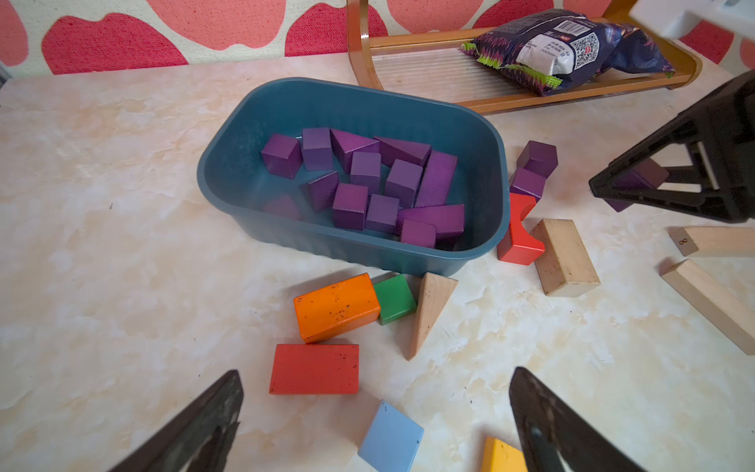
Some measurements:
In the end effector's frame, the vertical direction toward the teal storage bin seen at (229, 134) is up.
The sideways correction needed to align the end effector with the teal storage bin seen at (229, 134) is 12.6 centimeters left.
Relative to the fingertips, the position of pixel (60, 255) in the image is higher.
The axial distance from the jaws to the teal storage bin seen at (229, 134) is 18.0 centimeters.
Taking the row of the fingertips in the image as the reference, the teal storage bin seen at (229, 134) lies above it.
